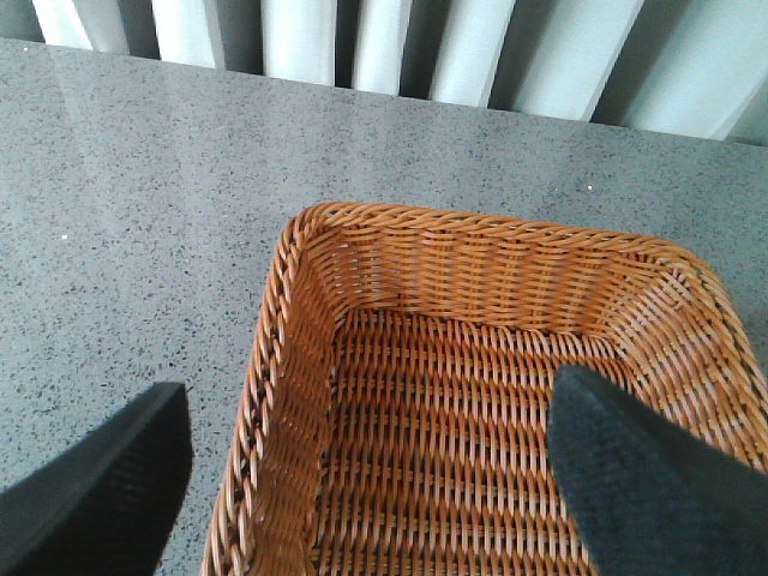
**Say the depth of the brown wicker basket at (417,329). [mm] Format: JSON**
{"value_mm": 344}

**Looking at the image, how far left or right of the fingertips is the brown wicker basket (mm)? Format: JSON Use signs: + is right.**
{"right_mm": 22}

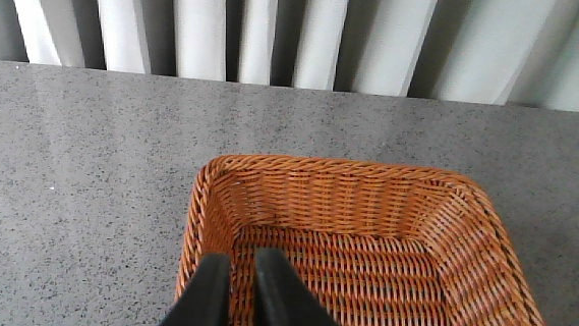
**Say the depth of the brown wicker basket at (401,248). [mm] Format: JSON**
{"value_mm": 435}

**Looking at the image, how far left or right of the fingertips is the brown wicker basket (mm)? Format: JSON Count right as positive.**
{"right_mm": 132}

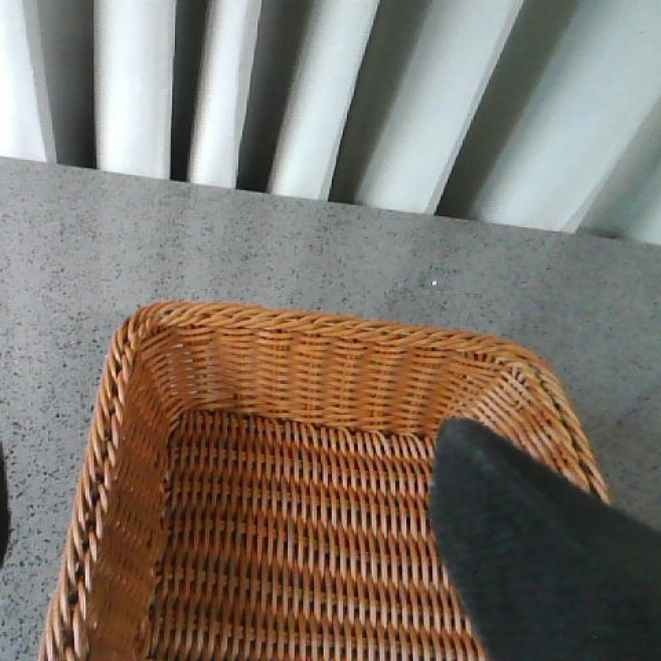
**Say the depth of the brown wicker basket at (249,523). [mm] Format: JSON**
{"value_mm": 343}

**Looking at the image, how far left or right of the fingertips is the brown wicker basket (mm)? Format: JSON Count right as positive.**
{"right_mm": 10}

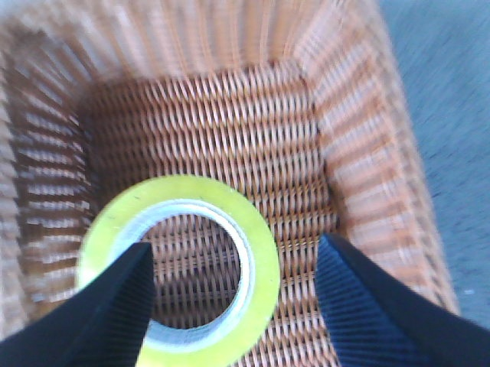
**Say the depth of the brown wicker basket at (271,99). [mm] Format: JSON**
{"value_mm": 278}

**Looking at the image, how far left or right of the fingertips is the brown wicker basket (mm)? Format: JSON Count right as positive.**
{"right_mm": 22}

